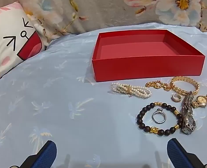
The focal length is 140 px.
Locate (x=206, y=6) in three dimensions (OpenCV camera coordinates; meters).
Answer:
(0.453, -0.377, 0.405)

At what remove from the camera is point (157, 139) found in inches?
5.80

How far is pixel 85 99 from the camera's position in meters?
0.234

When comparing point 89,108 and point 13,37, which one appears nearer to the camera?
point 89,108

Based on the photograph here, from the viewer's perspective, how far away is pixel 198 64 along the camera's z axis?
0.238m

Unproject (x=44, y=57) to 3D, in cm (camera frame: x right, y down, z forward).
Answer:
(-21.9, -10.3, 46.9)

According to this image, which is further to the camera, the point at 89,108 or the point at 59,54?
the point at 59,54

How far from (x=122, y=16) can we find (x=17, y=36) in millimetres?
462

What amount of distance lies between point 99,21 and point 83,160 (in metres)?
0.580

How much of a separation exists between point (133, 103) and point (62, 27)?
1.867 feet

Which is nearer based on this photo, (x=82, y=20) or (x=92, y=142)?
(x=92, y=142)

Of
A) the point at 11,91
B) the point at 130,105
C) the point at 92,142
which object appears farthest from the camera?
the point at 11,91

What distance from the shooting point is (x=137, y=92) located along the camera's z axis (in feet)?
0.717

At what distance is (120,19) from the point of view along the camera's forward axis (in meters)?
0.564

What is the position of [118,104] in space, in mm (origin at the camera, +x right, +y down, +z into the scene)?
(23, 32, 212)

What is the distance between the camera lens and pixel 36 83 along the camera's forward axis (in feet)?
1.023

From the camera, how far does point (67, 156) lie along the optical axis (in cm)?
14.4

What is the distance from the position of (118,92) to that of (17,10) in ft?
2.126

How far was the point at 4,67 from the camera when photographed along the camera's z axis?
424 millimetres

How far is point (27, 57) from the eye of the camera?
1.735 feet

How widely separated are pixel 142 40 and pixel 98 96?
31.4 centimetres

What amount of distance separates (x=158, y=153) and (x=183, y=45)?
1.016ft

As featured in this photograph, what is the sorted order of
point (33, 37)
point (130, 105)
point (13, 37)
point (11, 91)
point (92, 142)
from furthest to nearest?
point (33, 37) > point (13, 37) > point (11, 91) > point (130, 105) > point (92, 142)
